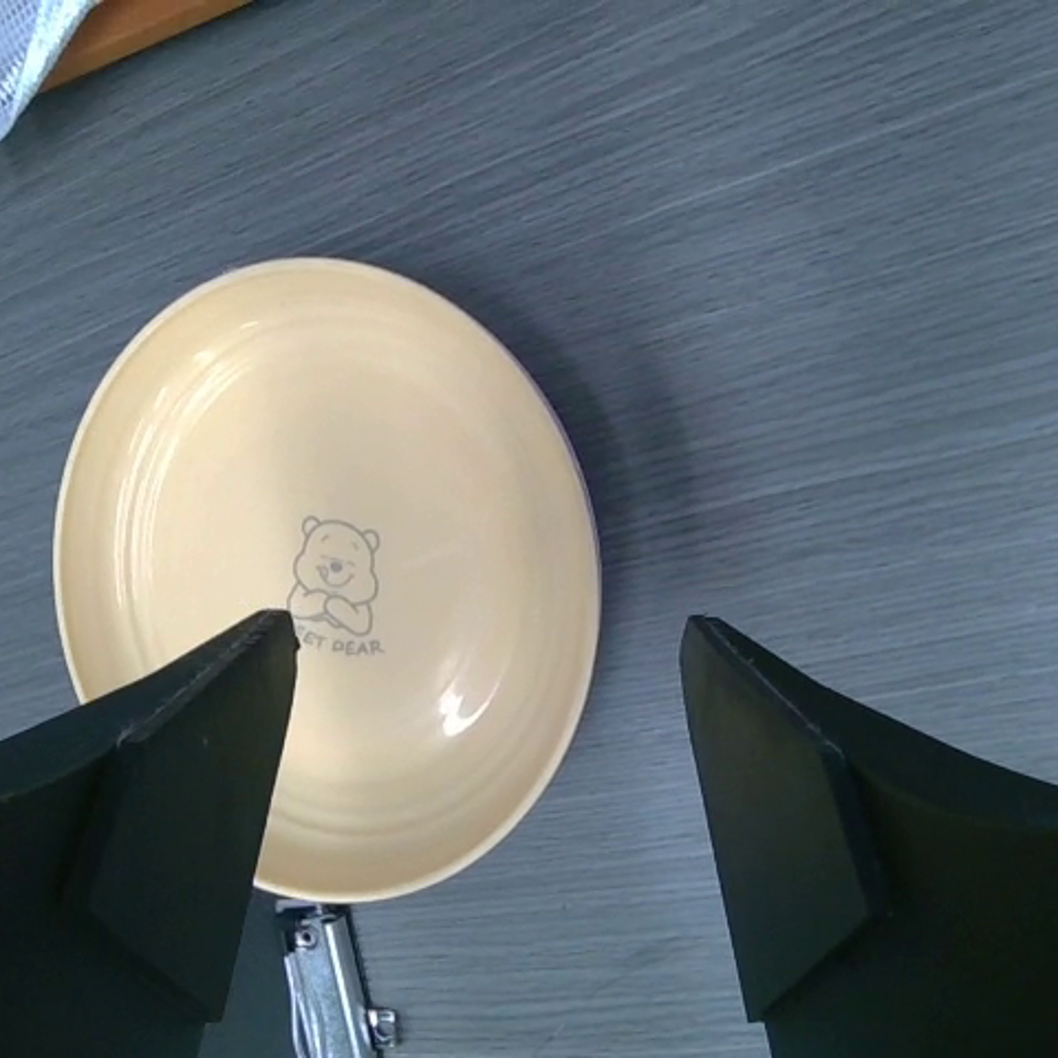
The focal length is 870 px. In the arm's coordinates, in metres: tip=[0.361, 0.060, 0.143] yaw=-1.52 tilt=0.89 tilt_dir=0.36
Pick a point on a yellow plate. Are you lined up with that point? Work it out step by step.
Yellow plate: pixel (311, 441)
Where the gripper would land if lowered straight down: (604, 583)
Error right in the image ~ -0.103 m
Error up in the image ~ 0.040 m
Image right, in the arm's axes = (cos(yaw), sin(yaw)) = (cos(-1.52), sin(-1.52)) = (0.051, -0.999)
Image up, in the arm's axes = (-sin(yaw), cos(yaw)) = (0.999, 0.051)
Move = error right * image right + error up * image up = -0.103 * (0.051, -0.999) + 0.040 * (0.999, 0.051) = (0.035, 0.105) m
New position = tip + move = (0.361, 0.060) + (0.035, 0.105) = (0.396, 0.165) m
Length of the move = sqrt(0.035**2 + 0.105**2) = 0.111 m
Lined up (within 0.02 m)? 0.111 >= 0.02, so no
